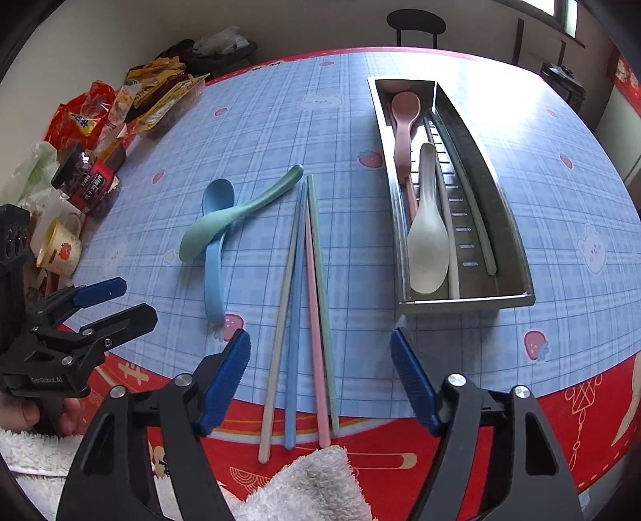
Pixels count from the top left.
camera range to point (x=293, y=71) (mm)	367
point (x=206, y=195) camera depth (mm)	233
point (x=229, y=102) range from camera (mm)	361
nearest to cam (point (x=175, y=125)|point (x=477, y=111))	point (x=477, y=111)
